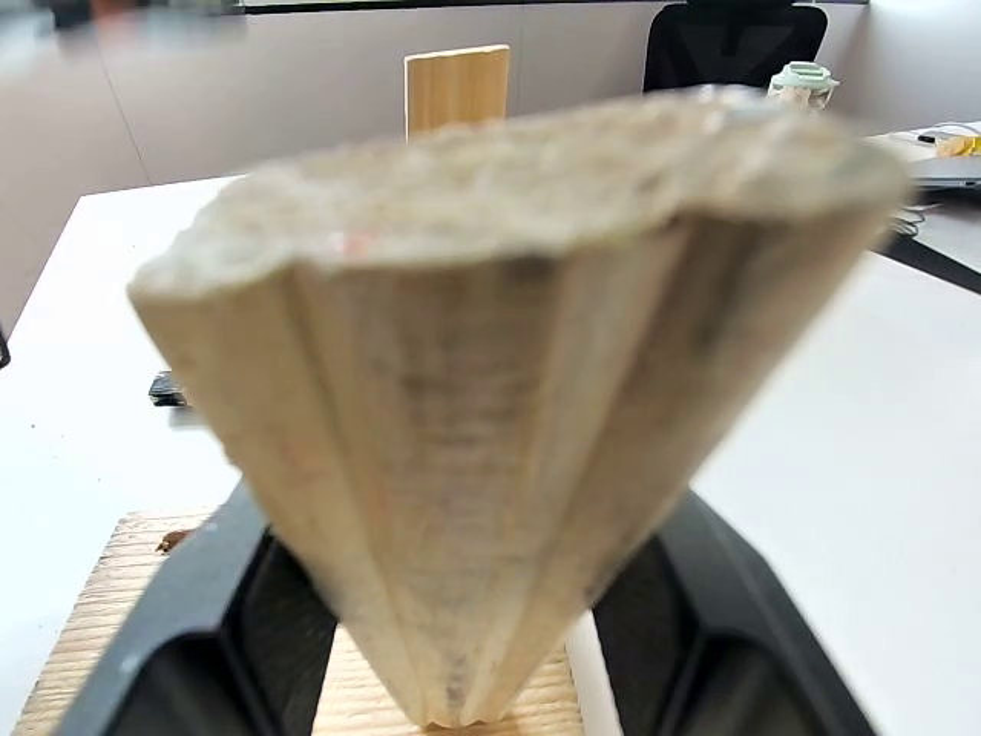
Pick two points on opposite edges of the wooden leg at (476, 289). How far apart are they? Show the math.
Physical span ≈ 5.5 cm
Edge pixels: (314, 153), (695, 472)
Apparent span = √((695 - 314)² + (472 - 153)²) = 497 px
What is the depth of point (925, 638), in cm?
23.2
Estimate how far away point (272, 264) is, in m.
0.039
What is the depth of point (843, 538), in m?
0.274
